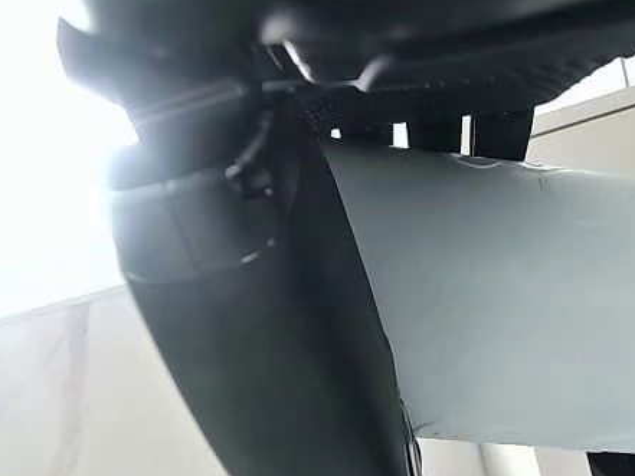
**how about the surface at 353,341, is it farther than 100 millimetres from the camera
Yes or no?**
no

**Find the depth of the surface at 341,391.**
About 63 millimetres from the camera.

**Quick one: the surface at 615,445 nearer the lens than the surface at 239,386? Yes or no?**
no

